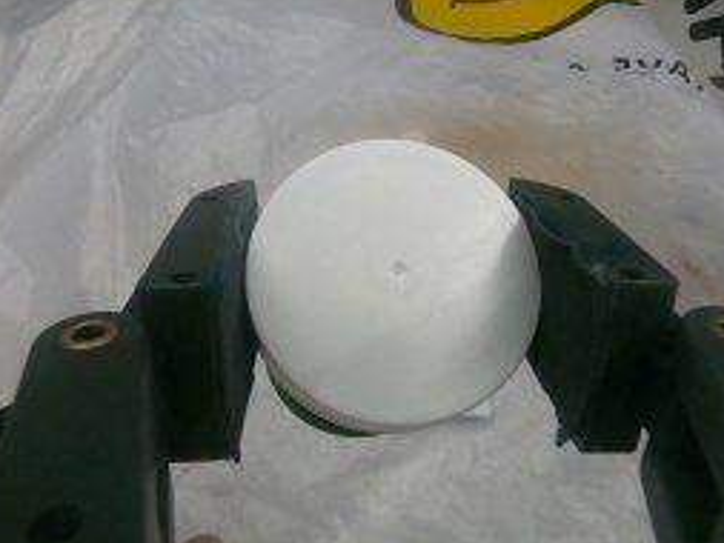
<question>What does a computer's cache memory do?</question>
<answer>It keeps frequently used data close to the processor so it can be accessed faster.</answer>
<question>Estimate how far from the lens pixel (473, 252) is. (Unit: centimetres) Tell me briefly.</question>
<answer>Pixel (473, 252) sits about 9.8 cm away.</answer>
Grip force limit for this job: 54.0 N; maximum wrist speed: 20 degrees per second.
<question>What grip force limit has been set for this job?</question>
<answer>54.0 N</answer>
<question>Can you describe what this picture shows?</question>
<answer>A two-jawed gripper is positioned around a container with a round white lid, above a crinkled whitish plastic sheet with some printing on it.</answer>
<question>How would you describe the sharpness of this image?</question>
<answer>Slightly soft and blurry</answer>
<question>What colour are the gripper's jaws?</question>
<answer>Dark, nearly black</answer>
